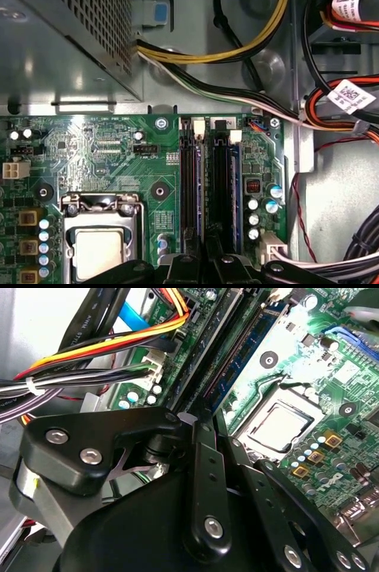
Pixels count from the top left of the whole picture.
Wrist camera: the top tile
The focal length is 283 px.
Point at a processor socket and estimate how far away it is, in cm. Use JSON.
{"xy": [99, 255], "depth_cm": 17.2}
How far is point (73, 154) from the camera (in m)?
0.180
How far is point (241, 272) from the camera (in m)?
0.094
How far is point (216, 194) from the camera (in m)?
0.164
